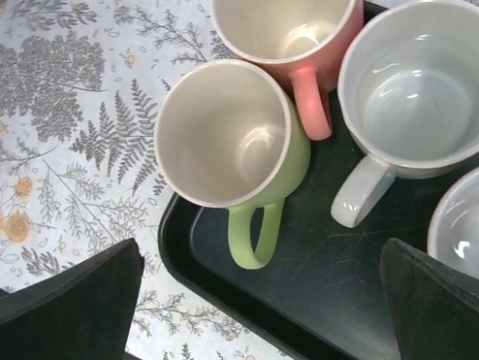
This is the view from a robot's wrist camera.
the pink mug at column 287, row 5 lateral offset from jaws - 1.8 cm right
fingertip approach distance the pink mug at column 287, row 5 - 20.8 cm
